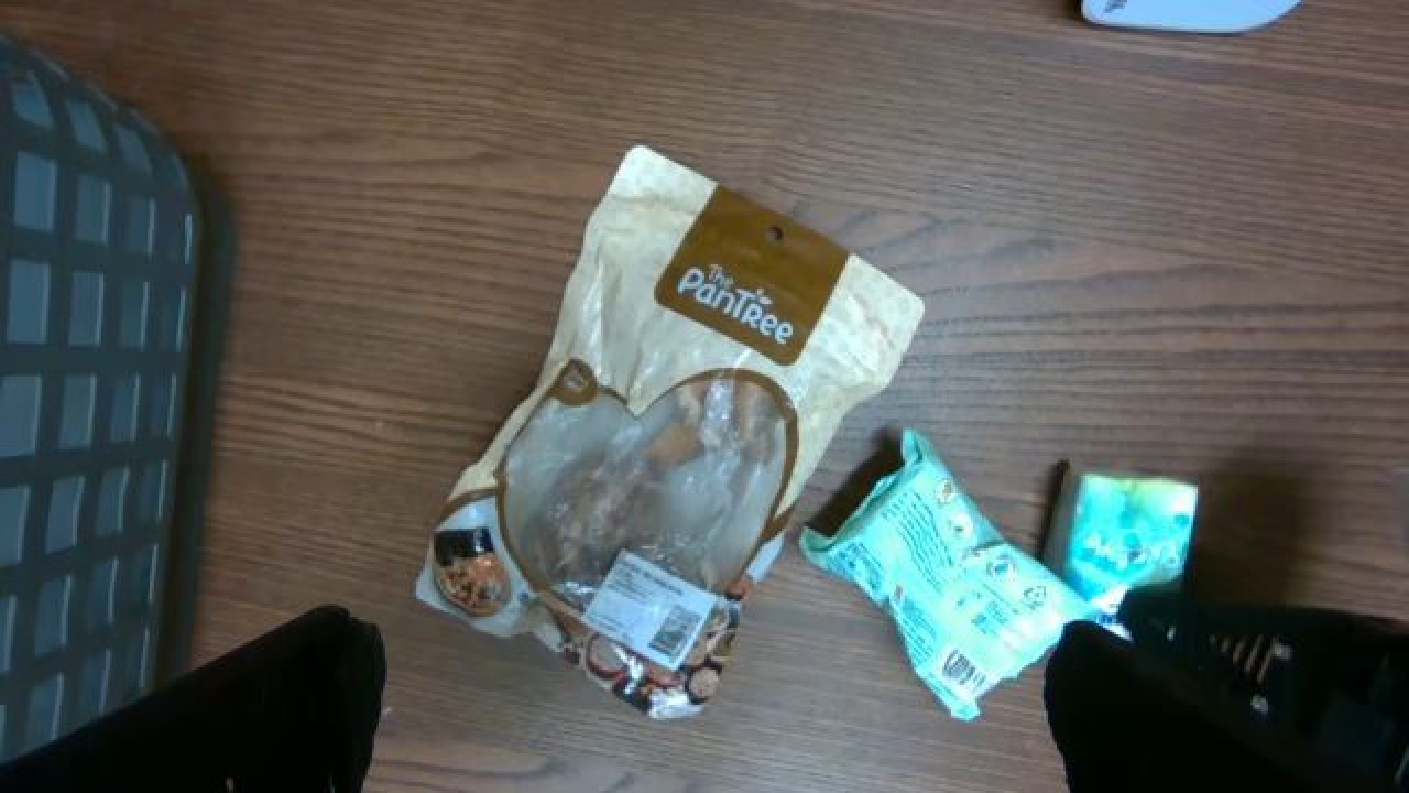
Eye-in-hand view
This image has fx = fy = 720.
Query: How much does the tan Pantree snack bag measure along its longest side?
[a] 32.8 centimeters [b] 21.7 centimeters
Result: [b] 21.7 centimeters
Query: The tan Pantree snack bag — how wide is it in reality?
[a] 12.9 centimeters [b] 25.8 centimeters [c] 3.2 centimeters [d] 6.4 centimeters
Result: [a] 12.9 centimeters
Query: the grey basket or the teal packet at pixel (980, 606) nearer to camera
[a] the grey basket [b] the teal packet
Result: [a] the grey basket
